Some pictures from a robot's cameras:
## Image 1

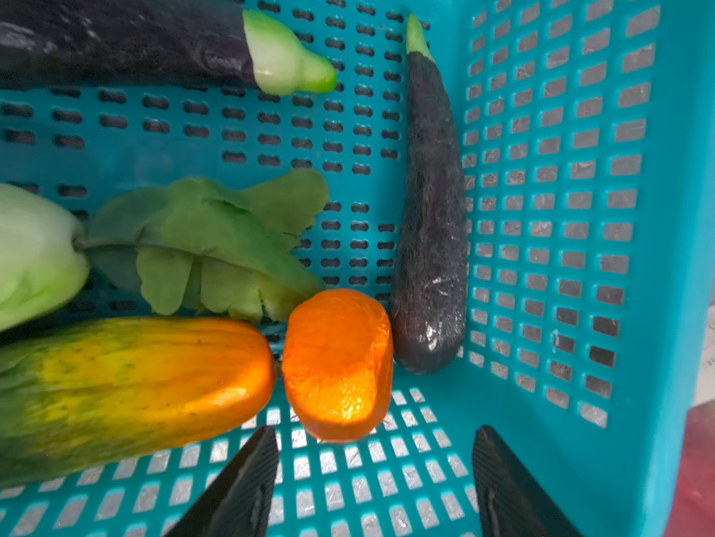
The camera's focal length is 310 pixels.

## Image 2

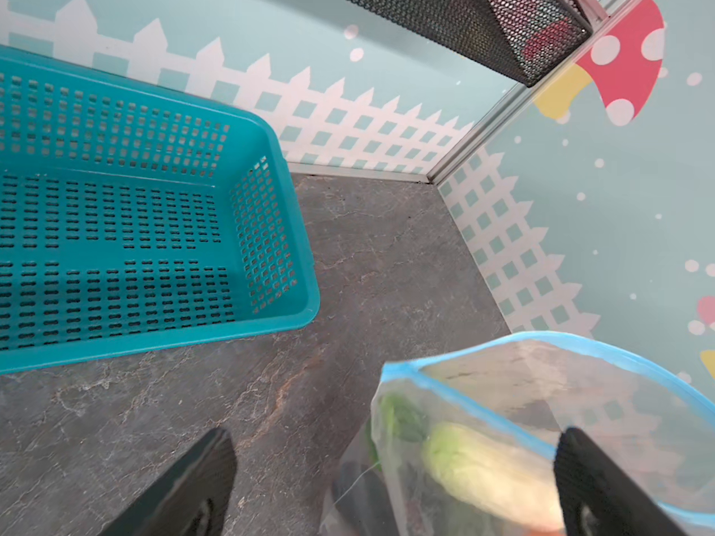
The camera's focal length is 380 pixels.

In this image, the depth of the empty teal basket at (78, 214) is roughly 39.1 cm.
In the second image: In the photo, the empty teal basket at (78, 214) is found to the left of the gripper.
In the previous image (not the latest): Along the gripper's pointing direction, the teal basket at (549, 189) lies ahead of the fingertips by 6.6 cm.
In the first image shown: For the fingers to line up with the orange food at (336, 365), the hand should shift 1.2 cm left.
